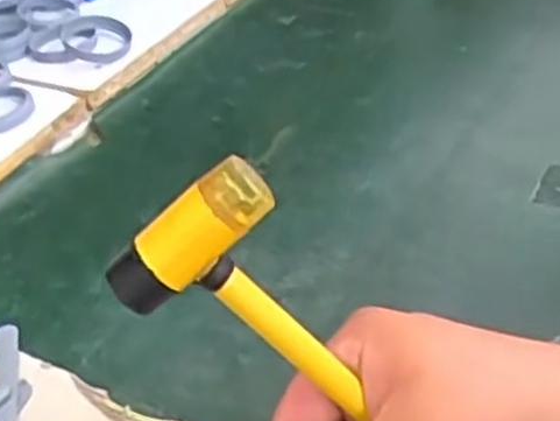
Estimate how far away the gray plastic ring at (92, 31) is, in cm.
76.2
